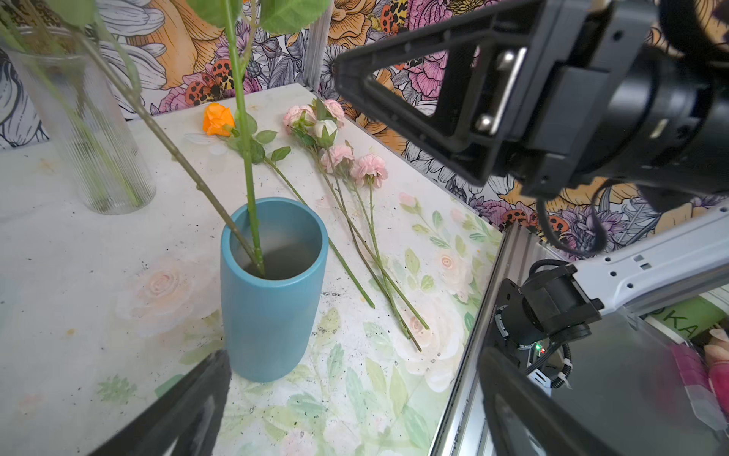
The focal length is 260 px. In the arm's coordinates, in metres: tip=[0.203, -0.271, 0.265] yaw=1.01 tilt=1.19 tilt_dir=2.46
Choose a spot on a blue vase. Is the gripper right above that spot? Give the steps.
Blue vase: pixel (269, 307)
Spot straight below the gripper: (288, 424)
Gap right in the picture ≈ -0.038 m
Gap up in the picture ≈ 0.046 m
Picture right, in the arm's axes = (cos(yaw), sin(yaw)) = (cos(1.01), sin(1.01)) = (0.532, 0.847)
Picture up, in the arm's axes = (-sin(yaw), cos(yaw)) = (-0.847, 0.532)
Move = gap right × picture right + gap up × picture up = -0.038 × (0.532, 0.847) + 0.046 × (-0.847, 0.532) = (-0.059, -0.008) m
New position = tip + move = (0.203, -0.271) + (-0.059, -0.008) = (0.144, -0.279) m
Distance to move = √((-0.059)² + (-0.008)²) = 0.060 m
Lined up (within 0.02 m)? 0.060 ≥ 0.02, so no
